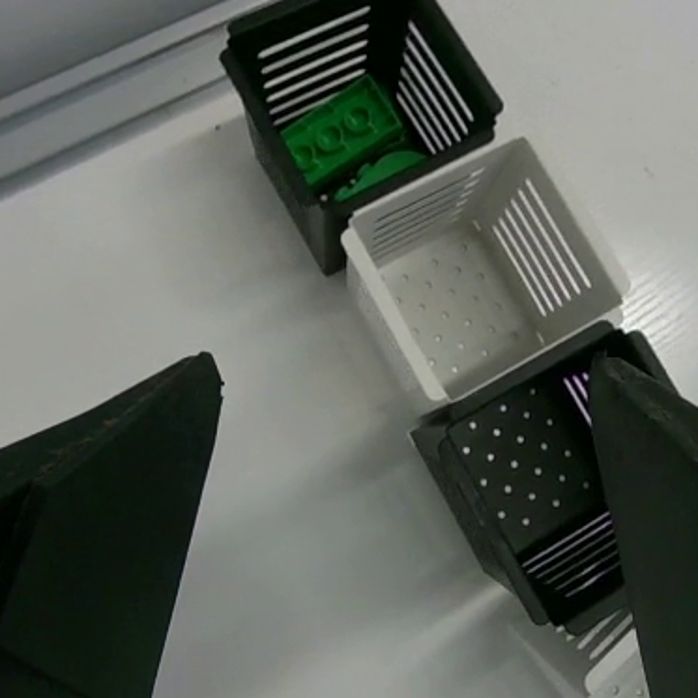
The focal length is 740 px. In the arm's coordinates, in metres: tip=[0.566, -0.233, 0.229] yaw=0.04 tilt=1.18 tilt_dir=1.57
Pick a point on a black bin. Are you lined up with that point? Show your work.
Black bin: at (375, 21)
Where the gripper would land, going straight down: (376, 454)
Offset right in the picture ~ -0.005 m
Offset up in the picture ~ 0.172 m
Picture right, in the arm's axes = (cos(yaw), sin(yaw)) = (cos(0.04), sin(0.04)) = (0.999, 0.040)
Picture up, in the arm's axes = (-sin(yaw), cos(yaw)) = (-0.040, 0.999)
Move = offset right * picture right + offset up * picture up = -0.005 * (0.999, 0.040) + 0.172 * (-0.040, 0.999) = (-0.012, 0.172) m
Goal = tip + move = (0.566, -0.233) + (-0.012, 0.172) = (0.554, -0.061) m
Distance to move = sqrt((-0.012)**2 + 0.172**2) = 0.172 m
Lined up (within 0.02 m)? 0.172 >= 0.02, so no
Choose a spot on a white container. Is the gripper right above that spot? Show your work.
White container: at (478, 264)
Where the gripper would land, going straight down: (376, 454)
Offset right in the picture ~ 0.050 m
Offset up in the picture ~ 0.094 m
Picture right, in the arm's axes = (cos(yaw), sin(yaw)) = (cos(0.04), sin(0.04)) = (0.999, 0.040)
Picture up, in the arm's axes = (-sin(yaw), cos(yaw)) = (-0.040, 0.999)
Move = offset right * picture right + offset up * picture up = 0.050 * (0.999, 0.040) + 0.094 * (-0.040, 0.999) = (0.046, 0.096) m
Goal = tip + move = (0.566, -0.233) + (0.046, 0.096) = (0.612, -0.137) m
Distance to move = sqrt(0.046**2 + 0.096**2) = 0.106 m
Lined up (within 0.02 m)? 0.106 >= 0.02, so no
